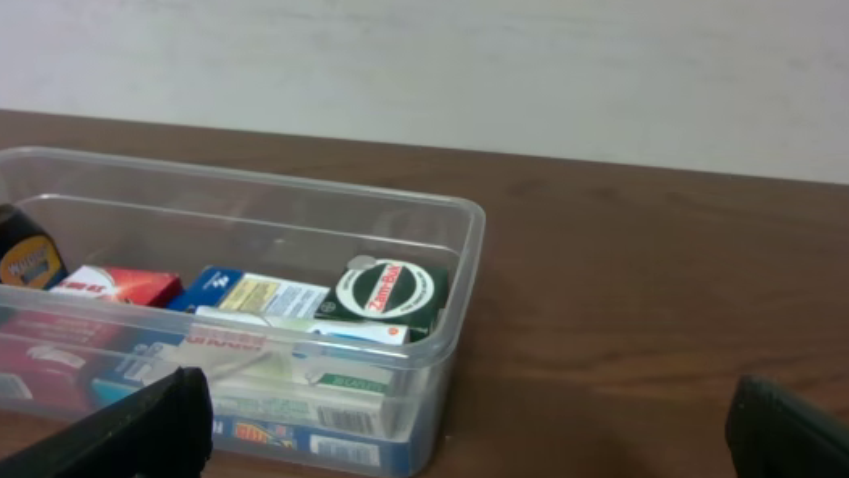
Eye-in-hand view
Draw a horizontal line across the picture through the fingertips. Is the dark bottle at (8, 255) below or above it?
Above
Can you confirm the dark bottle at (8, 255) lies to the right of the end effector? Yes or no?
No
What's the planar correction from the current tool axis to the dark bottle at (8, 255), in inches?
Left by 10.2 inches / down by 2.6 inches
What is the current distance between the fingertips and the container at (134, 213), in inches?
13.6 inches
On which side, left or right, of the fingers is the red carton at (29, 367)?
Left
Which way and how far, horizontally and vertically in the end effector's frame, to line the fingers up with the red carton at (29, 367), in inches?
Left by 8.8 inches / down by 4.1 inches
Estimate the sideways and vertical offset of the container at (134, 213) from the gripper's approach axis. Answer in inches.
Left by 9.0 inches / down by 2.8 inches
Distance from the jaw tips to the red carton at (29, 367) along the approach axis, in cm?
13.5 centimetres
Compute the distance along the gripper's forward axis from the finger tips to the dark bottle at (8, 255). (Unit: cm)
18.3 centimetres
